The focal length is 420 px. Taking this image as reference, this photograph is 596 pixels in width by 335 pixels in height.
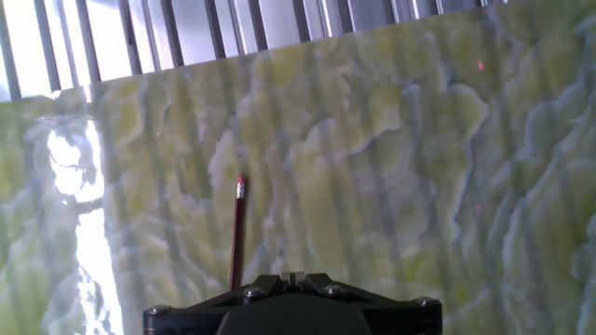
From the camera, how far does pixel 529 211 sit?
0.376 metres

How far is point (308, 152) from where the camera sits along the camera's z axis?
385 mm

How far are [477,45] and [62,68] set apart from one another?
1.252ft

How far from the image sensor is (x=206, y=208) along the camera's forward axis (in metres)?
0.390

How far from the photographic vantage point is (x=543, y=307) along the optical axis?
1.232 ft

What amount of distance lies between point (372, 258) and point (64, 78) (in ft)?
1.086

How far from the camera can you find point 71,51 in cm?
39.6

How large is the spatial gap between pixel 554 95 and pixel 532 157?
59 mm

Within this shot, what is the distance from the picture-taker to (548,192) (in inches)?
14.77

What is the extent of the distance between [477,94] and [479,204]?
0.098 metres

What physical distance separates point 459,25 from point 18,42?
0.411 m

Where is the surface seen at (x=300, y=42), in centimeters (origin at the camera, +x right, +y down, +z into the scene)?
(0.0, -11.1, 38.6)

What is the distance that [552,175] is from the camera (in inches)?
14.76

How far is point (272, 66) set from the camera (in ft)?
1.267

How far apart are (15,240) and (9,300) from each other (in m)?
0.057

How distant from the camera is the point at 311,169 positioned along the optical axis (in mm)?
385

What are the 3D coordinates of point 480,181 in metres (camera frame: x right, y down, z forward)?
(0.160, 0.016, 0.378)

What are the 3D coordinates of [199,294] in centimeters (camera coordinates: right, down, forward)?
(-9.4, 12.1, 39.1)
